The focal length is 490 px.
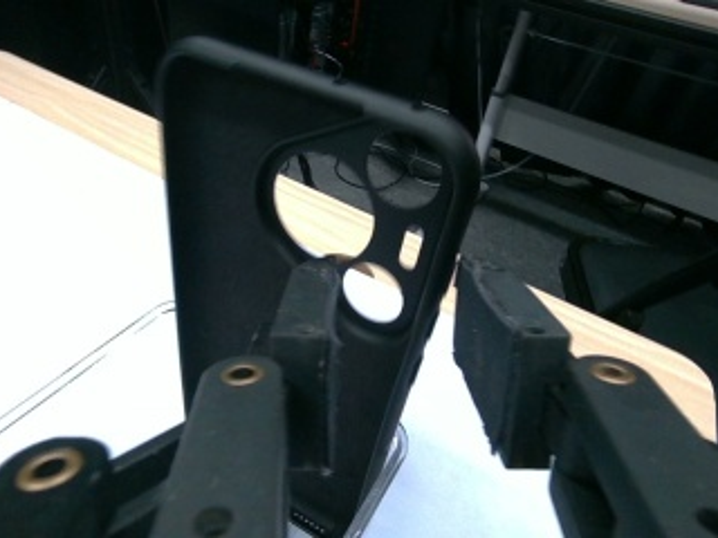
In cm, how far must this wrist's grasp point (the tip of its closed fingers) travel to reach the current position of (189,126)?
6.8

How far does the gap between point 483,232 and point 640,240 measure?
0.589 metres

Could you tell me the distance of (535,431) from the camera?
8.2cm

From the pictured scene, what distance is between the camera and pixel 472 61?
1.651 meters

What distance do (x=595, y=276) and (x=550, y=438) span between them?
2.515 feet

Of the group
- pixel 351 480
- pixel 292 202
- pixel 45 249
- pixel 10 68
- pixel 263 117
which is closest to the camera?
pixel 263 117

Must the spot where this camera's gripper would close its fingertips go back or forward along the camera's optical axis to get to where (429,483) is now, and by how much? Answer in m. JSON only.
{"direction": "forward", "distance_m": 0.106}

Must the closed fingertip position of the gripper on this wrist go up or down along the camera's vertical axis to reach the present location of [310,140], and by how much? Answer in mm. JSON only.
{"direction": "up", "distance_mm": 39}

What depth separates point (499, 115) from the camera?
4.942 ft

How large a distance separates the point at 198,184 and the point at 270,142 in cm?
2.3

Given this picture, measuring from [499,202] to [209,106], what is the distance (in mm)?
1737

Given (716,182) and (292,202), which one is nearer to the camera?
(292,202)

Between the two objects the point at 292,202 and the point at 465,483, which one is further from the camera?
the point at 292,202

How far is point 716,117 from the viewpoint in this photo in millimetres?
1433

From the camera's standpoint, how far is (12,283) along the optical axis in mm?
270

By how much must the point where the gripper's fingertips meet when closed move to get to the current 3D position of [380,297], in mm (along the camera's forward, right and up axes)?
(193, 5, -9)

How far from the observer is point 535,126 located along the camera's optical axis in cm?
148.9

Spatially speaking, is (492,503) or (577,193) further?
(577,193)

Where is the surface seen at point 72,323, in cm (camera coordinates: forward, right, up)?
(25.6, -15.2, -2.9)

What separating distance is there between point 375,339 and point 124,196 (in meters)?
0.299

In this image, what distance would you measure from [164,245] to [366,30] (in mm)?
1747

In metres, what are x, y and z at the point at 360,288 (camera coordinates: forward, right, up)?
(0.309, 0.001, -0.012)

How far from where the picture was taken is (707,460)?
5.6 cm

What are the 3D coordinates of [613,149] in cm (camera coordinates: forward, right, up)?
(142.2, 74.4, 35.1)

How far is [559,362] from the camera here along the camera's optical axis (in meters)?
0.077

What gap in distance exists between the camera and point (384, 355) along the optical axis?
0.395 feet

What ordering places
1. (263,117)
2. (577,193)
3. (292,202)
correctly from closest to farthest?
1. (263,117)
2. (292,202)
3. (577,193)
